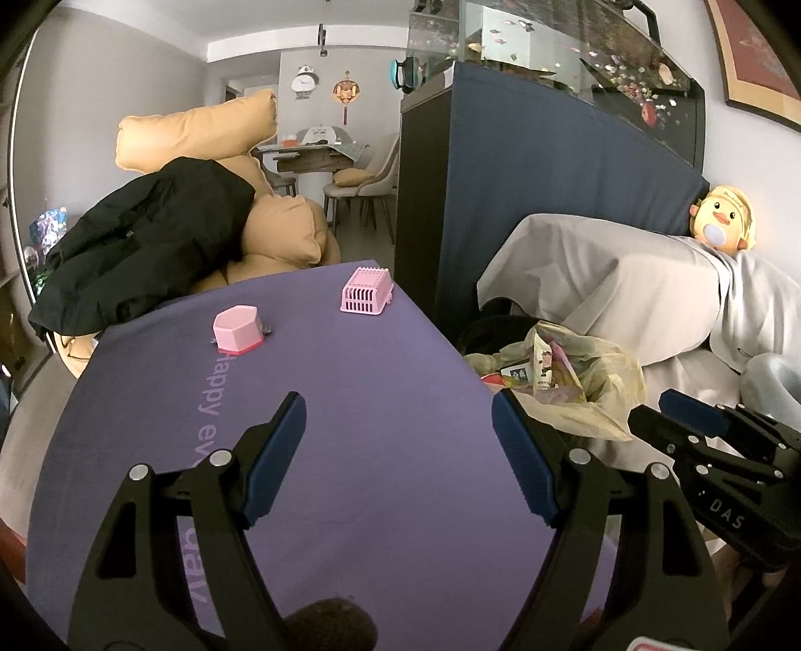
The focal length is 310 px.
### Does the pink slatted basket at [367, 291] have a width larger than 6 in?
no

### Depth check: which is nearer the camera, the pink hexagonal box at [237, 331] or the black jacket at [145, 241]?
pink hexagonal box

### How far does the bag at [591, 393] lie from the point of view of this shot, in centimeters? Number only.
33.8

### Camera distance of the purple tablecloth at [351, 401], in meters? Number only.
0.276

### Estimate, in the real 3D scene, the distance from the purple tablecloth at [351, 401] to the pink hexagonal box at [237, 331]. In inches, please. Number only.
6.4

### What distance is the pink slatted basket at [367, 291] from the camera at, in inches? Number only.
15.6

